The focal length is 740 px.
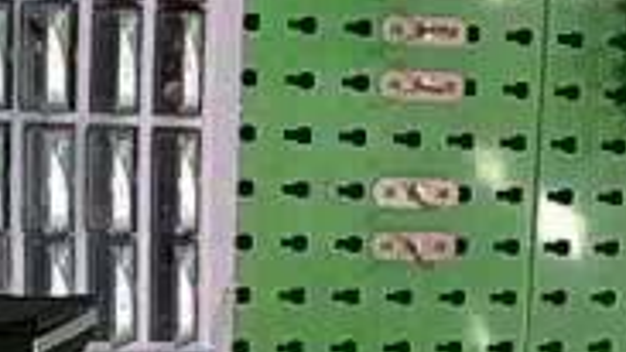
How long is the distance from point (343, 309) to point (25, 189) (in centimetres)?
33.7

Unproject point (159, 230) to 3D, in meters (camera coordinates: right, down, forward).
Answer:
(-0.115, 0.040, 0.596)

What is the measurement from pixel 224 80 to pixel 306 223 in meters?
0.191

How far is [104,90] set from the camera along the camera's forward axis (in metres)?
0.582

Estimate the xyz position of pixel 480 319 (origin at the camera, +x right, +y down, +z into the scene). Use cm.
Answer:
(17.9, 15.2, 78.2)

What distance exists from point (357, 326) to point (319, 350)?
0.046 m

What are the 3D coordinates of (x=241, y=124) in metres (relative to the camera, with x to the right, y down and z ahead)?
(-0.069, -0.052, 0.756)

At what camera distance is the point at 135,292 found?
596mm

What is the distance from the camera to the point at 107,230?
596mm

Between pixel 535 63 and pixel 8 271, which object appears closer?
pixel 8 271

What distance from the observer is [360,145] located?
0.761 m

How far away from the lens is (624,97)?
2.431 ft

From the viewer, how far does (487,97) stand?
0.742 meters

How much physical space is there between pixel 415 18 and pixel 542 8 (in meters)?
0.132

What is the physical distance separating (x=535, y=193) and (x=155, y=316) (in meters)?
0.392

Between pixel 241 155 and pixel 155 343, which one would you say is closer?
pixel 155 343

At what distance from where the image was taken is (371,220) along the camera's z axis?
0.767 meters

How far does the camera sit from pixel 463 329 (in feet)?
2.574

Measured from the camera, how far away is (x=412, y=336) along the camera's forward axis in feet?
2.582

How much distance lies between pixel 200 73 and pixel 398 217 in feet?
0.922

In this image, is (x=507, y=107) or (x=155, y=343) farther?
(x=507, y=107)
